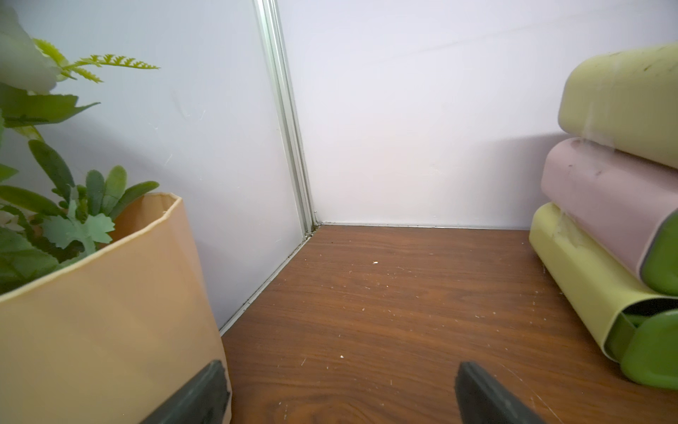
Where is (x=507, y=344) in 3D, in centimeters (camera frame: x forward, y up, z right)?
(24.3, -11.4, 17.4)

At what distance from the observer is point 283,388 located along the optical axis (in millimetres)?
232

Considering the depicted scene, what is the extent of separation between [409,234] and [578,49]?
13.58 inches

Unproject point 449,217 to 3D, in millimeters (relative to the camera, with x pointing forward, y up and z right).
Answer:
(493, 15, 230)

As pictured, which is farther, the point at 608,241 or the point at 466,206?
the point at 466,206

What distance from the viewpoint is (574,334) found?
0.793 feet

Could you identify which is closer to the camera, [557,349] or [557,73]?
[557,349]

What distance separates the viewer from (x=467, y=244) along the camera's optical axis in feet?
1.356

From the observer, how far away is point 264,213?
1.558 ft

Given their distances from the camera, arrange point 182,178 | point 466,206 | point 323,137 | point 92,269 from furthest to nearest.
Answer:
point 323,137 → point 466,206 → point 182,178 → point 92,269

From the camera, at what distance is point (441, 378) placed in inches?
8.74

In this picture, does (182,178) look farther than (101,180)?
Yes

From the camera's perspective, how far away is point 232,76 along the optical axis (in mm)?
389

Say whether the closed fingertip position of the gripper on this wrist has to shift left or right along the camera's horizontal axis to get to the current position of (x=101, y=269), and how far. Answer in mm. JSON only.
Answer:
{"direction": "left", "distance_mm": 106}

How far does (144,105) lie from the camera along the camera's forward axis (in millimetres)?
274

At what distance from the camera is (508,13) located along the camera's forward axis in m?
0.347

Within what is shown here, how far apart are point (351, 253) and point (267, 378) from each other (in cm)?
23.6

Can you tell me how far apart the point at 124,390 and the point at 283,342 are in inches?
6.90

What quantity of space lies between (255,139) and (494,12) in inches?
16.61

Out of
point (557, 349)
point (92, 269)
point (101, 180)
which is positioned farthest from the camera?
point (557, 349)

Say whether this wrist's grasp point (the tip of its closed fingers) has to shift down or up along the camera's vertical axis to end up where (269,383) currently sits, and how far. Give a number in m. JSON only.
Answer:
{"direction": "down", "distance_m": 0.097}

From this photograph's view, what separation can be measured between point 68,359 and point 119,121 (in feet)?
0.820

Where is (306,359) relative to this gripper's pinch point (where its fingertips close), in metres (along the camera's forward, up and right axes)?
(0.162, -0.085, -0.035)

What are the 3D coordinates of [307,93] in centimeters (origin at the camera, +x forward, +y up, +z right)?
(50.1, 25.9, -6.5)

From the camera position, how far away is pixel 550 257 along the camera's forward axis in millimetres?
293

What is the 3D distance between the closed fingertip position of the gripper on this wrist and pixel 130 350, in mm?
108

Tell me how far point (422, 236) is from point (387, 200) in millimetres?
117
